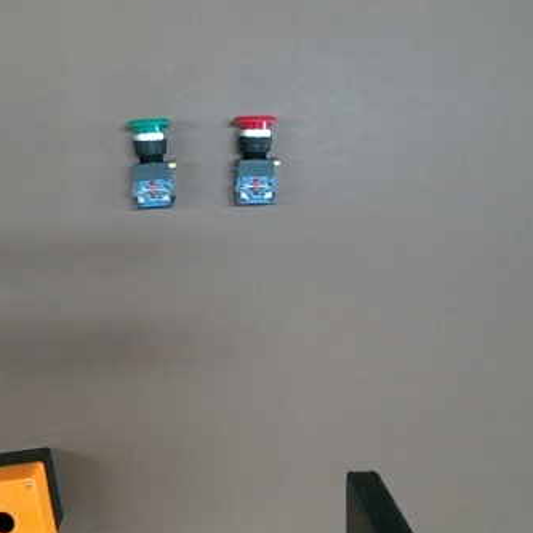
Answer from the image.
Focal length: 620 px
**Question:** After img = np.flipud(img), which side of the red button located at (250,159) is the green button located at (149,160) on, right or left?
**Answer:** left

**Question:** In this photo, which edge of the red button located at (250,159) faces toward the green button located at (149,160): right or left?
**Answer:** left

